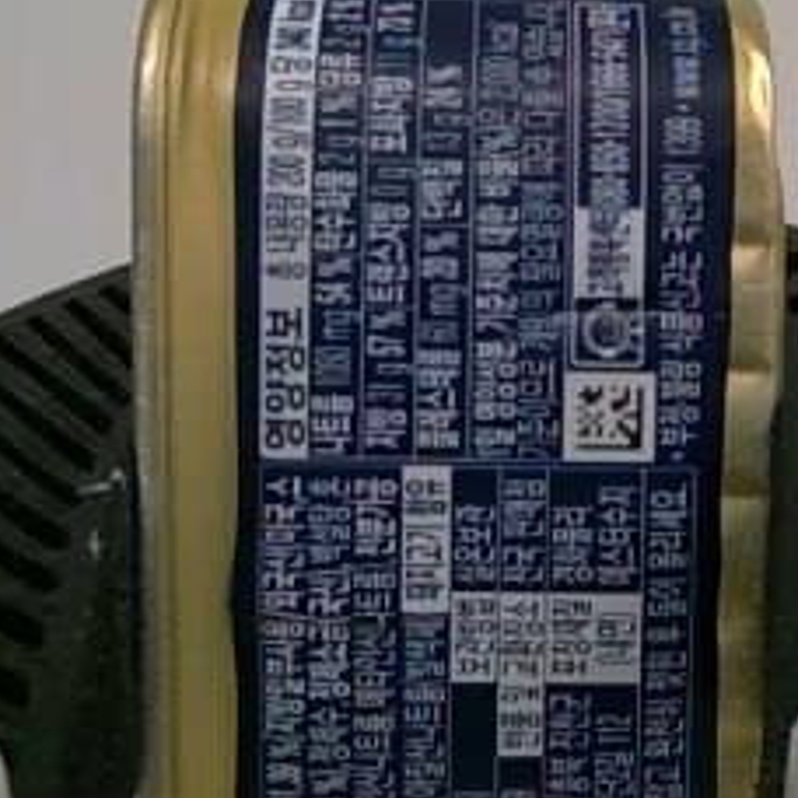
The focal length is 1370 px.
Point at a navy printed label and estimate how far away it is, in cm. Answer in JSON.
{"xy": [484, 166], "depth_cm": 9.9}
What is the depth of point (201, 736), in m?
0.101
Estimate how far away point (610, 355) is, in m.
0.100
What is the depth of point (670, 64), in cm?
10.1
